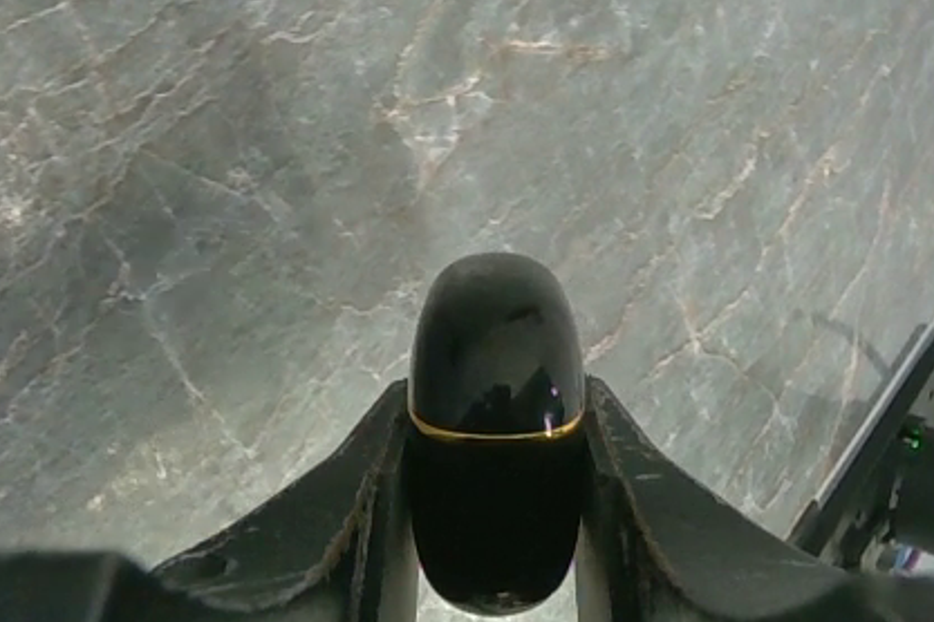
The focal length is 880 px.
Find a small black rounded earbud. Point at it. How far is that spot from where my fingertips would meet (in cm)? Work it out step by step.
Where the fingertips would meet: at (500, 394), depth ≈ 14.9 cm
Small black rounded earbud: at (493, 381), depth ≈ 10.6 cm
Forward = object depth - fingertip depth = 10.6 - 14.9 = -4.3 cm
Right of the fingertips ≈ 0.0 cm
Down from the fingertips ≈ -0.7 cm
Distance = √(forward² + right² + down²) = √((-4.3)² + 0.0² + (-0.7)²) = 4.4 cm
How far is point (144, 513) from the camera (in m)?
0.15
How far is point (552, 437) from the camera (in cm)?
10.7
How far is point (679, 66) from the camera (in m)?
0.24
